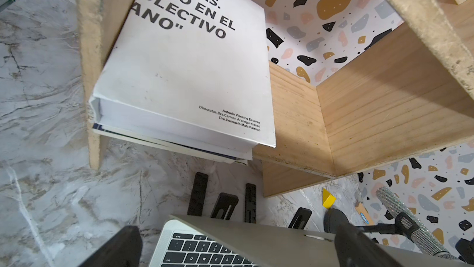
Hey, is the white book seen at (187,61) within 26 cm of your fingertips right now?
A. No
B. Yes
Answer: B
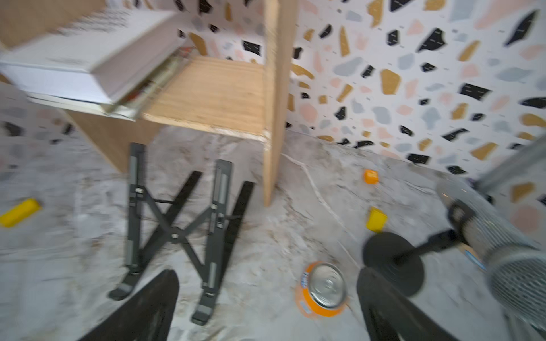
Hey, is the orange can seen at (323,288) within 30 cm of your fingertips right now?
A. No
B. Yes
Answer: B
